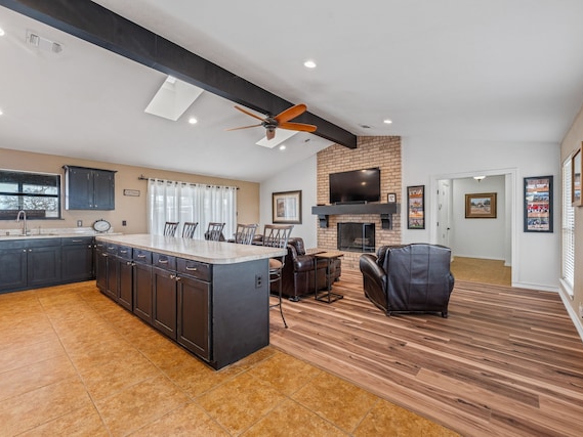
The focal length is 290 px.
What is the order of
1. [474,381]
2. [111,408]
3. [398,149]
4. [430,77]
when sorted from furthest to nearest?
[398,149] > [430,77] > [474,381] > [111,408]

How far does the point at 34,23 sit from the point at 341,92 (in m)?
3.36

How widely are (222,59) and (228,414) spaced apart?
11.3 feet

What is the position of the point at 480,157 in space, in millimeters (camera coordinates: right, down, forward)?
(3459, -1134, 5535)

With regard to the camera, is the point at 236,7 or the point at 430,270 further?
the point at 430,270

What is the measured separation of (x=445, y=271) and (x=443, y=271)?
0.9 inches

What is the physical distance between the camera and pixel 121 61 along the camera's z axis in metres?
3.34

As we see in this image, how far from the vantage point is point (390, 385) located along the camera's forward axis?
7.18 ft

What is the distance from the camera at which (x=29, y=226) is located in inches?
199

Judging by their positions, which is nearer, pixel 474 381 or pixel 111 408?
pixel 111 408

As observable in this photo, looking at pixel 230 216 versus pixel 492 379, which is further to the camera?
pixel 230 216

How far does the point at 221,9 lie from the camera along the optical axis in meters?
2.35

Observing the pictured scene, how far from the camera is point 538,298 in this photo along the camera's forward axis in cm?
451

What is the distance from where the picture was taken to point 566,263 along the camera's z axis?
434 centimetres

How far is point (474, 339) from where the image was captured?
9.97 ft

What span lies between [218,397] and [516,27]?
10.9 ft

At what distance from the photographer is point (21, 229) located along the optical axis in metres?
4.96

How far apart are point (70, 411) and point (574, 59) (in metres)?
4.44

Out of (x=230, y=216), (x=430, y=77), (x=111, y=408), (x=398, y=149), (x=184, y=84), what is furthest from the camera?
(x=230, y=216)

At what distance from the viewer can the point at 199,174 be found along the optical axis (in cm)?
777

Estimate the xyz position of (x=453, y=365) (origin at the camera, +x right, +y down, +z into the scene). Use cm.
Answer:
(135, 123, 250)

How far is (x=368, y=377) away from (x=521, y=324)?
7.65 ft

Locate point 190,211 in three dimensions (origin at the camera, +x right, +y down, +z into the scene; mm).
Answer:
(-2681, -189, 7512)
